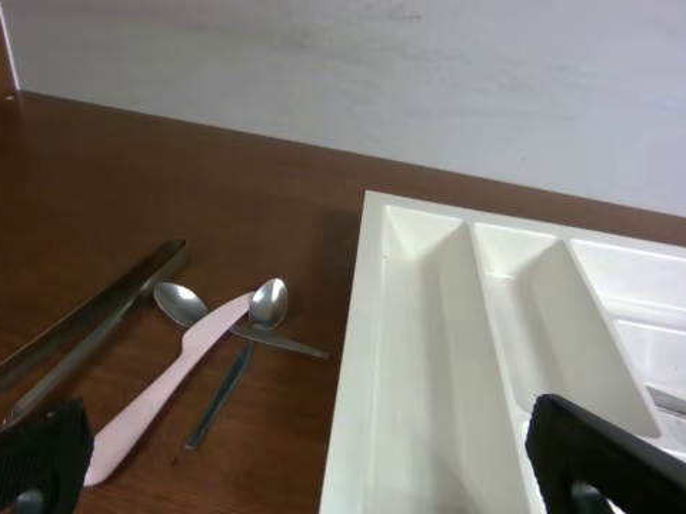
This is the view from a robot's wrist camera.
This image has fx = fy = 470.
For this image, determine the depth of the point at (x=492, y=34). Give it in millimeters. about 519 millimeters
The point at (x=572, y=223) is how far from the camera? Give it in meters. about 0.542 meters
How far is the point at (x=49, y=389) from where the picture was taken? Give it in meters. about 0.262 meters
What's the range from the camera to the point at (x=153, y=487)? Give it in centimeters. about 22.9 centimeters
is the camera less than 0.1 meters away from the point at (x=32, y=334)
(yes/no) no
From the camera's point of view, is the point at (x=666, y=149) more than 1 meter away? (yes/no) no
